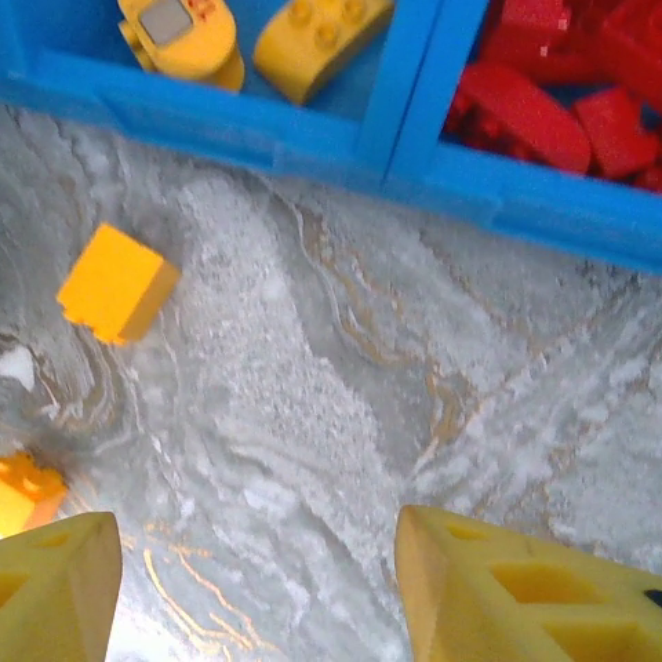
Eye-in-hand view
In image coordinates where x increases rightward, what sign, negative or positive, does the horizontal displacement from the orange-yellow cube located at (117, 283) to the smaller orange brick located at (11, 494) have?
[a] positive [b] negative
=> b
Someone told to hand over the right one of the smaller orange brick located at (11, 494) and the orange-yellow cube located at (117, 283), as seen in this photo, gives the smaller orange brick located at (11, 494). Was that wrong?
[a] yes [b] no
=> a
Suppose a toy car drives from the bin located at (224, 131) straight to the photo's right side. Does it have to cross the middle of the photo?
[a] yes [b] no
=> a
